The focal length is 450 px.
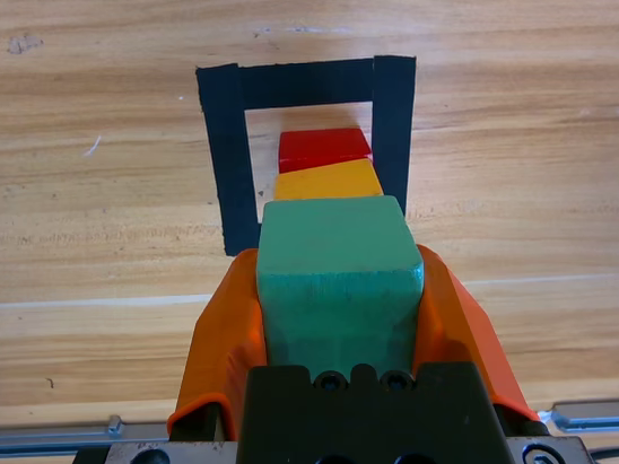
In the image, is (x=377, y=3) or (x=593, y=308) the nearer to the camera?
(x=377, y=3)

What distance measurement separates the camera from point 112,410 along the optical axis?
12.56 inches

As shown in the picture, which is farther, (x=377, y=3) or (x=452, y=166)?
(x=452, y=166)

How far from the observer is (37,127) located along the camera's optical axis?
0.22 m

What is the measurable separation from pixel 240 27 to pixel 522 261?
202 millimetres

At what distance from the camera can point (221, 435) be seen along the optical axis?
8.8 centimetres

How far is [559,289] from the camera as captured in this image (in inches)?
10.77

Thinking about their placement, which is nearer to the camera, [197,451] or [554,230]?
[197,451]

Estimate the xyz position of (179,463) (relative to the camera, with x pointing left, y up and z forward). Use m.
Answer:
(0.022, -0.040, 0.075)

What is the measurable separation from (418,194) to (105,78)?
0.17 metres

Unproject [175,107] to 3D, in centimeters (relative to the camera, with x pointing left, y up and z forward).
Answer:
(6.5, 6.0, 21.6)

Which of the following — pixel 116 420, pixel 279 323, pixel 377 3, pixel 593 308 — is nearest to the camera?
pixel 279 323

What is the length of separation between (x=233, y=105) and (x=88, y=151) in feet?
0.26

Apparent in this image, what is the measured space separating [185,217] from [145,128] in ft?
0.17

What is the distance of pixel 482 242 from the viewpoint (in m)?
0.26

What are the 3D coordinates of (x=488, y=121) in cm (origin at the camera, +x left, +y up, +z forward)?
(-8.9, 5.5, 22.2)

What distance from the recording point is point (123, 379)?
0.30m

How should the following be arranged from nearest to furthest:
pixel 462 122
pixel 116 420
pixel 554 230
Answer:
pixel 462 122 → pixel 554 230 → pixel 116 420

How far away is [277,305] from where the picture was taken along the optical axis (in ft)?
0.37

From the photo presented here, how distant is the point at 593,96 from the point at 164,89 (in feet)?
0.68

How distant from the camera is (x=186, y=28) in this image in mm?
199

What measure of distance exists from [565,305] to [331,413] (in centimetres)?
26.2

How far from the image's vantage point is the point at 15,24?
0.20 m
